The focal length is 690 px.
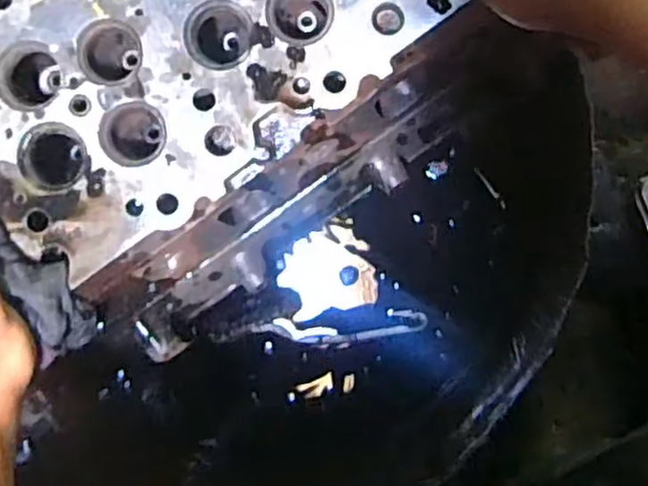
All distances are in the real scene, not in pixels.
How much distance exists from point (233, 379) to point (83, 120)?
0.37m

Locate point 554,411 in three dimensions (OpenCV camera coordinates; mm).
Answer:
(226, 159, 676)

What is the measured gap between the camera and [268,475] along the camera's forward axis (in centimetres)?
74.7

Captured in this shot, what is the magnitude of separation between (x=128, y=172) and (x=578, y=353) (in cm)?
47.2

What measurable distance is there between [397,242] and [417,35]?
325mm

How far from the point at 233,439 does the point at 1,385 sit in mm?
351

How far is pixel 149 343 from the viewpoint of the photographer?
54.5cm

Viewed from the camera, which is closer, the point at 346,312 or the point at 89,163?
the point at 89,163

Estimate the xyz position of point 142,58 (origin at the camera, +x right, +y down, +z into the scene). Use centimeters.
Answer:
(-10.9, -11.5, 42.3)

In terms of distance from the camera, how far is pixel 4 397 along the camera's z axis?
0.42 meters

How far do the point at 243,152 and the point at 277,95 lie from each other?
0.04m

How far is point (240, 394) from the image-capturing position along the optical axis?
2.417 feet

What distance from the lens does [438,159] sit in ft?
2.27

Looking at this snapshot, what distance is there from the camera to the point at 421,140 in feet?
1.69

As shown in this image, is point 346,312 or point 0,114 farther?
point 346,312

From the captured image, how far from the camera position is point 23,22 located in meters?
0.43

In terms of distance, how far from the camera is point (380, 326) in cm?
72.0

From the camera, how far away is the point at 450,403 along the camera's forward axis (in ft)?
2.35

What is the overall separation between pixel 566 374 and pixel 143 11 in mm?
510

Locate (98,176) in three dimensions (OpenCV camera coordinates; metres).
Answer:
(-0.136, -0.044, 0.438)
